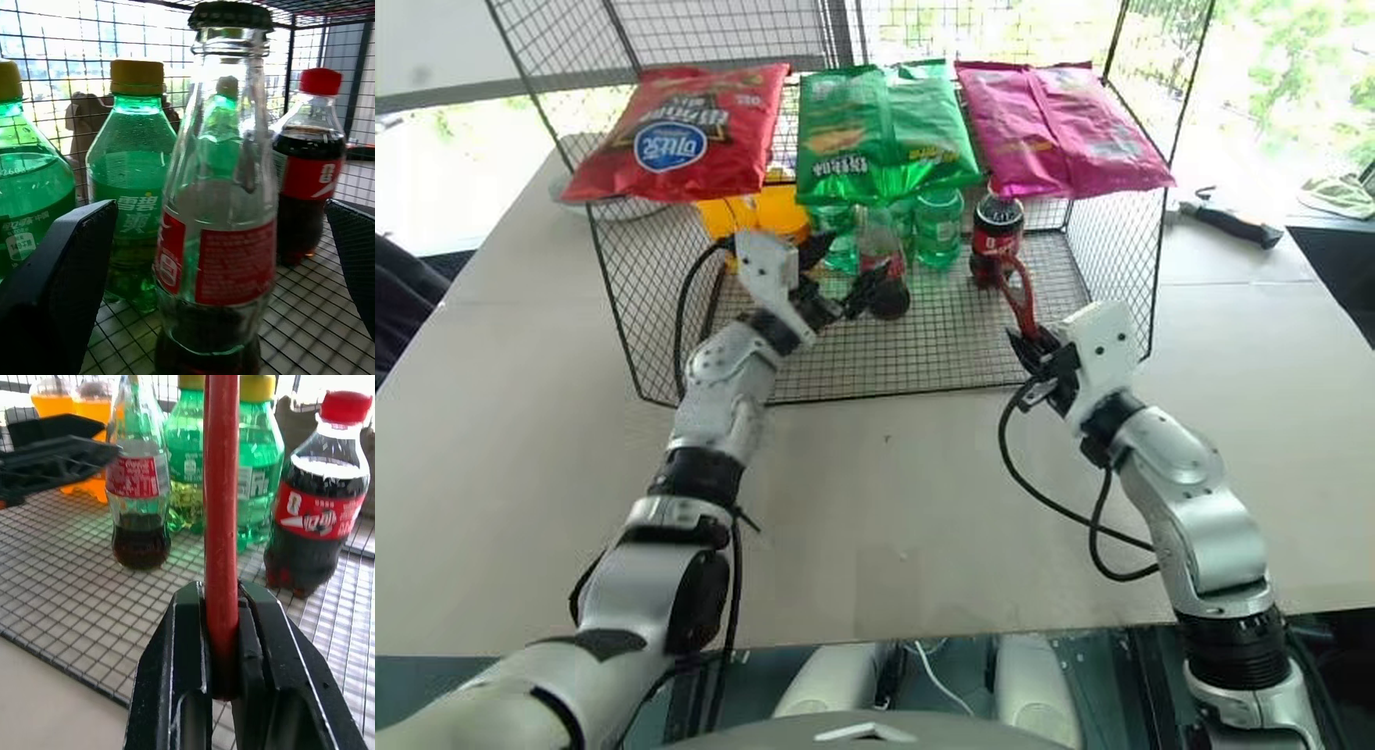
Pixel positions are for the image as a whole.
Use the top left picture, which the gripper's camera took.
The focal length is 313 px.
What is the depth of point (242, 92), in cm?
11.3
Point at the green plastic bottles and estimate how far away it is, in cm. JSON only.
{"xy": [129, 179], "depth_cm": 16.9}
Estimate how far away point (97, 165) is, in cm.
17.5
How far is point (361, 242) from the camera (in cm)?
8.1
